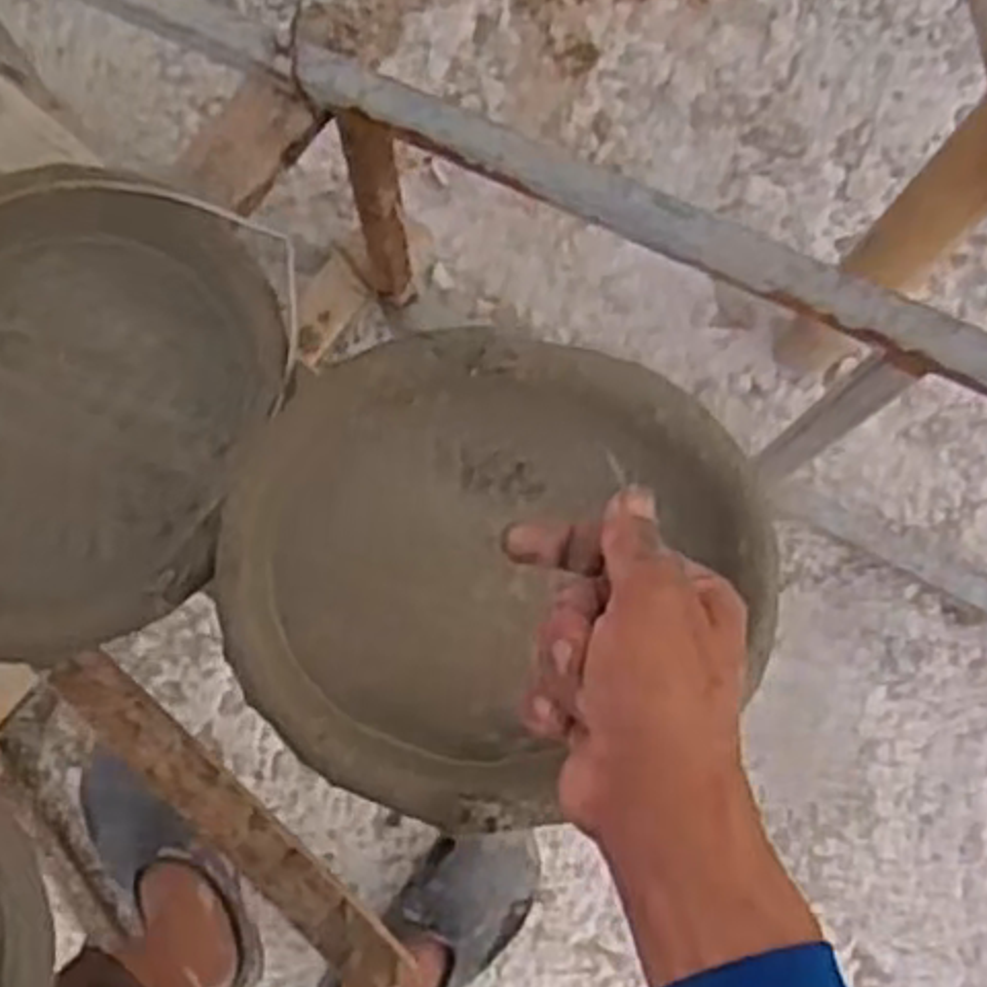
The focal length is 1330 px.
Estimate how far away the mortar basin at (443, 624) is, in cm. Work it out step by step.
Edges: (211, 579), (779, 579)
Physical span ~ 28.3 cm
Span in pixels = 779 - 211 = 568 px
Depth = focal length * physical span / span in pixels = 1330 * 28.3 / 568 = 66.3 cm
